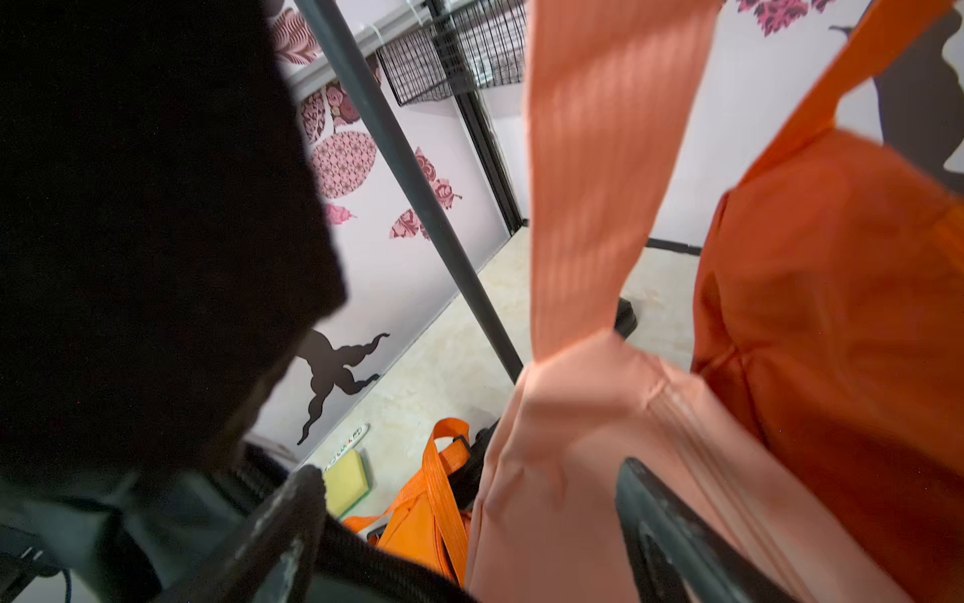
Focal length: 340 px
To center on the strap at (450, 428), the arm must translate left.
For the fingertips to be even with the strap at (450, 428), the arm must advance 10.2 inches.
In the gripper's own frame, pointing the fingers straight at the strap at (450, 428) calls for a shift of 1.1 inches to the left and 10.3 inches down.
